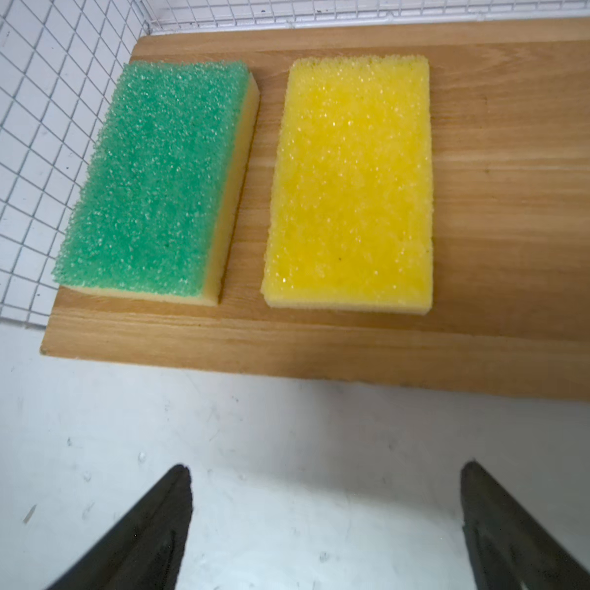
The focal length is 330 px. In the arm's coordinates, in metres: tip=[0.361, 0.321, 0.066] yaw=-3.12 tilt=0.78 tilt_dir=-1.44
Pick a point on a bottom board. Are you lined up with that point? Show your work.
Bottom board: pixel (545, 204)
Going straight down, the gripper lands at: (336, 451)
Gap right in the picture ≈ 0.099 m
Gap up in the picture ≈ 0.099 m
Picture right, in the arm's axes = (cos(yaw), sin(yaw)) = (cos(-3.12), sin(-3.12)) = (-1.000, -0.022)
Picture up, in the arm's axes = (-sin(yaw), cos(yaw)) = (0.022, -1.000)
Move = gap right × picture right + gap up × picture up = 0.099 × (-1.000, -0.022) + 0.099 × (0.022, -1.000) = (-0.097, -0.101) m
New position = tip + move = (0.361, 0.321) + (-0.097, -0.101) = (0.264, 0.220) m
Distance to move = √((-0.097)² + (-0.101)²) = 0.140 m
Lined up (within 0.02 m)? 0.140 ≥ 0.02, so no
